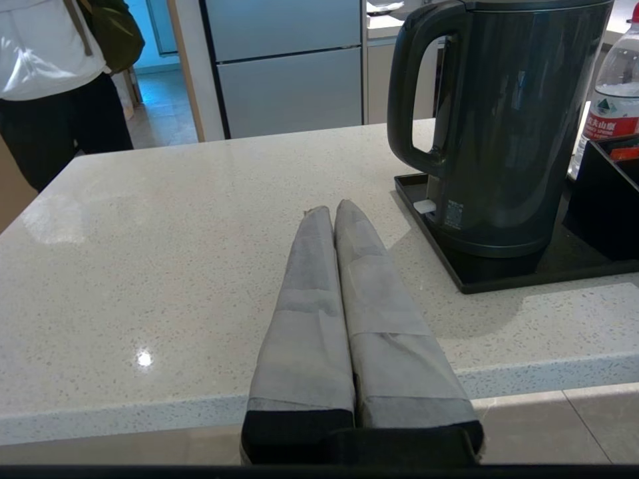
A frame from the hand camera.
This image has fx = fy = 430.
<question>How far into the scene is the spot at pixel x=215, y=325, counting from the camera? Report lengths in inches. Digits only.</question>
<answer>16.2</answer>
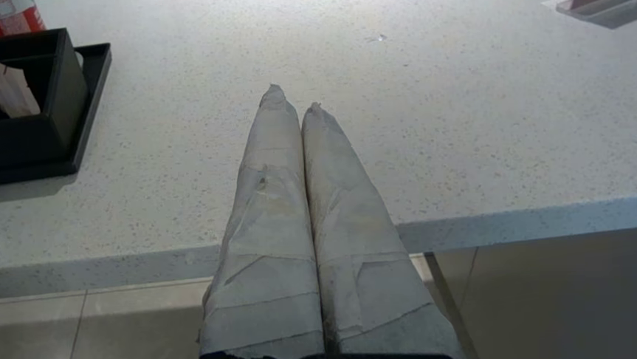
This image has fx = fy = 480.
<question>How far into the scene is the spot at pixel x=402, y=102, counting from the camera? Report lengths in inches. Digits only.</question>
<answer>18.2</answer>
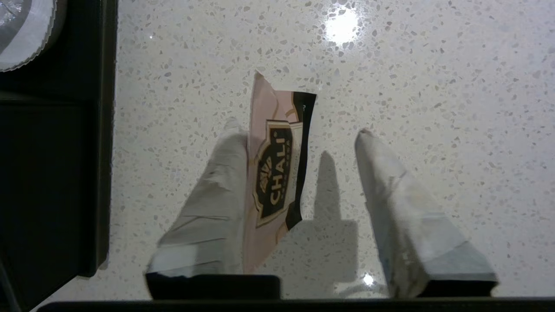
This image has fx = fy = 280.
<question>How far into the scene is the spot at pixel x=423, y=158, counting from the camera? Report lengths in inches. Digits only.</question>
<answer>6.5</answer>
